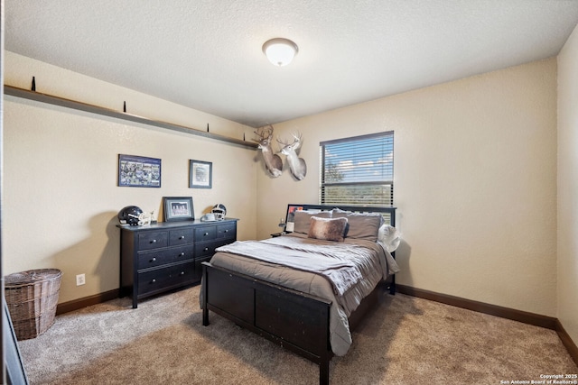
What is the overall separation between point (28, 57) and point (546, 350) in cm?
553

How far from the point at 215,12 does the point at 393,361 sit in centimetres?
306

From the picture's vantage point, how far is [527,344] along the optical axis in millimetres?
2137

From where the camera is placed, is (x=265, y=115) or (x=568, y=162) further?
(x=265, y=115)

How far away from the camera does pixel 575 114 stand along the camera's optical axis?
2.01m

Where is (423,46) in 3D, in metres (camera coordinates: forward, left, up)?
(2.28, -1.24, 1.36)

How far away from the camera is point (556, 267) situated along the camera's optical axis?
2.40 m

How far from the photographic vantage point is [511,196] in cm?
262

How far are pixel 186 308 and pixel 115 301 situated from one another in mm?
963

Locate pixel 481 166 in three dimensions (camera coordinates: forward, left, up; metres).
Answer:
(2.78, -2.18, 0.30)

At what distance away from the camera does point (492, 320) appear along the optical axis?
255 cm

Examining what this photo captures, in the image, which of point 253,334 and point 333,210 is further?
point 333,210

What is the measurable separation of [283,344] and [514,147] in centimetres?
303

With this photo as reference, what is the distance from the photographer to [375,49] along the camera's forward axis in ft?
7.64

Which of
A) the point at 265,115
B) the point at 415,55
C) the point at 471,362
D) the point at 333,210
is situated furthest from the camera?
the point at 265,115

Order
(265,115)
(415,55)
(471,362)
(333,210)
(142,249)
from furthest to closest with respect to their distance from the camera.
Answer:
(265,115), (333,210), (142,249), (415,55), (471,362)

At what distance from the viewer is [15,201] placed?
244cm

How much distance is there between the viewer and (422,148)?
316cm

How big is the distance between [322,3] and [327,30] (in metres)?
0.28

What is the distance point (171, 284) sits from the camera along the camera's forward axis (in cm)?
312

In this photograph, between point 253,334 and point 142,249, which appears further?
point 142,249

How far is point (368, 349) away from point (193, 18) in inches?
121

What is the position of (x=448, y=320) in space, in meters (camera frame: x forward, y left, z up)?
(2.55, -1.65, -1.33)
